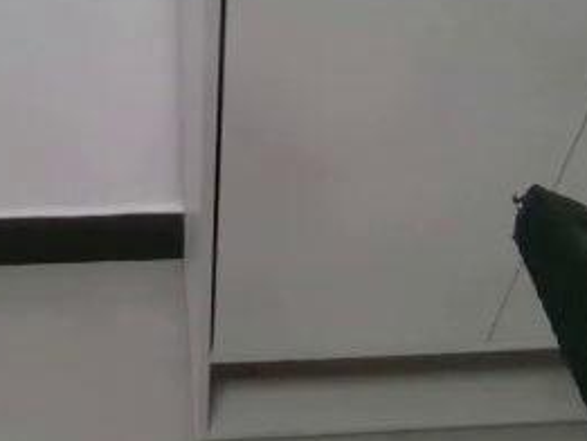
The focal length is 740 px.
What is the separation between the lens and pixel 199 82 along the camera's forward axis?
503 mm

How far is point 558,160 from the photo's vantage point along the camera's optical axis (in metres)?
0.60

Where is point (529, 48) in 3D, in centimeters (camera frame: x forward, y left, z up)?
(52.8, -15.7, 11.7)

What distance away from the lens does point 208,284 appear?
62.2 centimetres

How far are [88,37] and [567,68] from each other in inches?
18.70

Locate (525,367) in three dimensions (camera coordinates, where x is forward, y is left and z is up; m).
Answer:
(0.876, -0.258, -0.168)

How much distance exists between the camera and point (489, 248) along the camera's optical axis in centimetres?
65.4

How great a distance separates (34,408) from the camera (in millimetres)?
793

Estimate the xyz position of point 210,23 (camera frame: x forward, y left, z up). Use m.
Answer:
(0.463, 0.054, 0.124)

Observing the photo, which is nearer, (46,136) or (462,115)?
(462,115)

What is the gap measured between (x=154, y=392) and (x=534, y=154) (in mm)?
486

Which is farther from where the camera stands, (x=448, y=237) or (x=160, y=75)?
(x=160, y=75)

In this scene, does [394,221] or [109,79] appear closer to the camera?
[394,221]

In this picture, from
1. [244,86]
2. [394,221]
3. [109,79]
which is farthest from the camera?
[109,79]

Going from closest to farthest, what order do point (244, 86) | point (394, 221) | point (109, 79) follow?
point (244, 86), point (394, 221), point (109, 79)

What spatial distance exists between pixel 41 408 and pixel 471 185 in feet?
1.71

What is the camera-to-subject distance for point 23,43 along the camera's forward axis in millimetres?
757

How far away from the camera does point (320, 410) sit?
31.97 inches

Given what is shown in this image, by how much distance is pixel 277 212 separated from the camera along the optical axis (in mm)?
581

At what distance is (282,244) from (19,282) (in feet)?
1.55

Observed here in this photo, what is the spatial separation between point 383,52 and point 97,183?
492 millimetres

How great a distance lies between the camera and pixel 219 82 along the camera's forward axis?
0.50 metres

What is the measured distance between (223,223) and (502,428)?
1.545 feet
